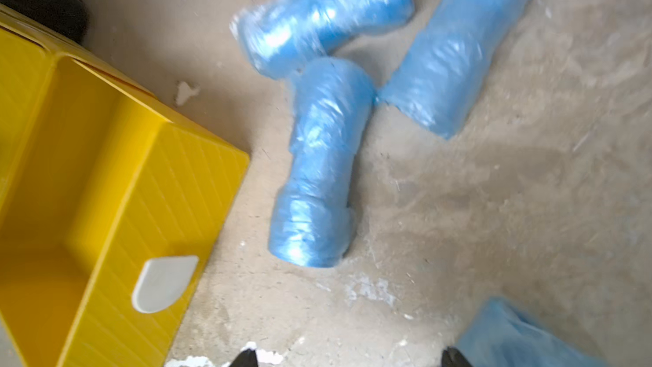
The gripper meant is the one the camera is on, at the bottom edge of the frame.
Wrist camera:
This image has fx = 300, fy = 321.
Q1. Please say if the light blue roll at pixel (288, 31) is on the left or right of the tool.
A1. left

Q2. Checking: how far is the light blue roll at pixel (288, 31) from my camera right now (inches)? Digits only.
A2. 6.8

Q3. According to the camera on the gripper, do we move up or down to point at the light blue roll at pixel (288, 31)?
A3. up

